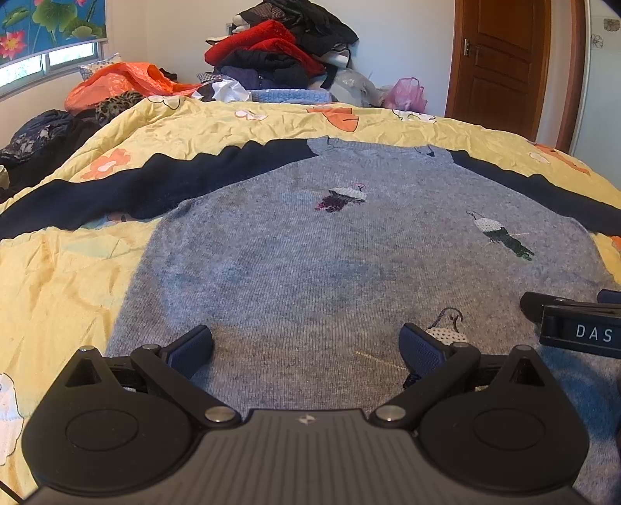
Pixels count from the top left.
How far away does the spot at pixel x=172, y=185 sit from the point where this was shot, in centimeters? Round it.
26 centimeters
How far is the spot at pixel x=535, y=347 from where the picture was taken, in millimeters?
127 millimeters
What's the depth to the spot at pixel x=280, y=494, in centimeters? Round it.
4 centimeters
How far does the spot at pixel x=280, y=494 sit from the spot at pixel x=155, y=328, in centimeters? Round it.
13 centimeters
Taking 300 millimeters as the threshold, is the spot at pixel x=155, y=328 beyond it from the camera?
no
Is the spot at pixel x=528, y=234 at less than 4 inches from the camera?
no
